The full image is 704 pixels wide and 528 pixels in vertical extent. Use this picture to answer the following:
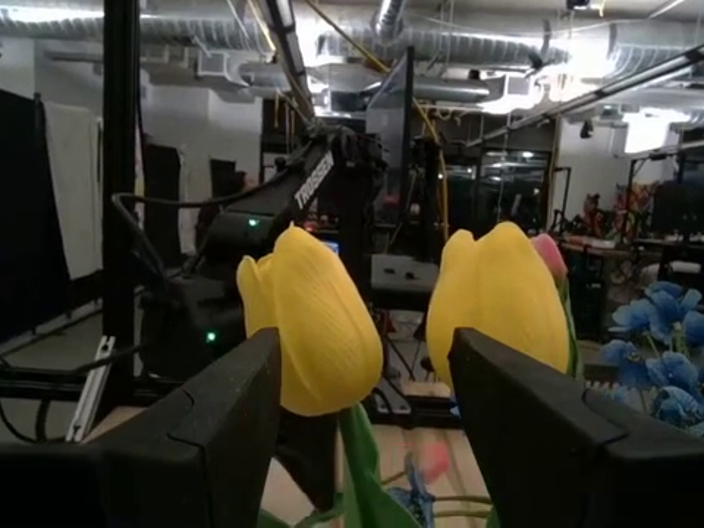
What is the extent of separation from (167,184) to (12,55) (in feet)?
6.084

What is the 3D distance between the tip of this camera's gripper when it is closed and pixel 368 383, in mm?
16

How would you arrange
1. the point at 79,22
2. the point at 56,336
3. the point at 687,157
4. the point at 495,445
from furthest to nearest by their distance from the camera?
the point at 687,157, the point at 79,22, the point at 56,336, the point at 495,445

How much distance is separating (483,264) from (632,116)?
5.930m

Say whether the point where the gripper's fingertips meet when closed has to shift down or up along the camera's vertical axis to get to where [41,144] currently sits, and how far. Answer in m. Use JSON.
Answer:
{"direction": "up", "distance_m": 0.860}

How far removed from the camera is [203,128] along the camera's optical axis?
5370 millimetres

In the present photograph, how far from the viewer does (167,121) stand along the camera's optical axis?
17.595 feet

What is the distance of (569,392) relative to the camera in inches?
2.93

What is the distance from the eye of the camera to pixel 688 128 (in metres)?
4.950

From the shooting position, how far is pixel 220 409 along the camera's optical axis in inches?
2.59

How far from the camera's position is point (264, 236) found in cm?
41.3

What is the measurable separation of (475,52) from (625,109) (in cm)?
203.7

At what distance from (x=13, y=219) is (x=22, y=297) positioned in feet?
1.752

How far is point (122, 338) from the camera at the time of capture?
68.4cm

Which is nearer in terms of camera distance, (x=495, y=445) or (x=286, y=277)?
(x=495, y=445)

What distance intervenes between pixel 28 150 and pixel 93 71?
179.2 centimetres

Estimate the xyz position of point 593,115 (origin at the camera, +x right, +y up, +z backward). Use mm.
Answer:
(2571, 1592, -5220)

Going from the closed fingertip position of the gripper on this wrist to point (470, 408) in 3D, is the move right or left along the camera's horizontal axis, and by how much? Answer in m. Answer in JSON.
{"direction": "right", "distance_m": 0.019}

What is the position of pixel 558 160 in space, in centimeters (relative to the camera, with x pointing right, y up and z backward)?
(223.3, 112.5, -530.1)

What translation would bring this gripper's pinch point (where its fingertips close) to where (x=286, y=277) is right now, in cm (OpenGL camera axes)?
(-2.0, 1.6, -0.4)

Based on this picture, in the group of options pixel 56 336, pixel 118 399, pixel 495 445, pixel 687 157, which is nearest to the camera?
pixel 495 445

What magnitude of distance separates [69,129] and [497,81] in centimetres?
400.9

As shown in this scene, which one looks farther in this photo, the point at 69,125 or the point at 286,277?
the point at 69,125

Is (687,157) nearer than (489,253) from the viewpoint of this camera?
No

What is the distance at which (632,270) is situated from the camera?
424.6 cm

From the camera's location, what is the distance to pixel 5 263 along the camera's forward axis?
292.2 centimetres

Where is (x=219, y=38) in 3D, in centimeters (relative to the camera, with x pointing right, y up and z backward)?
(-116.7, 197.4, -410.4)
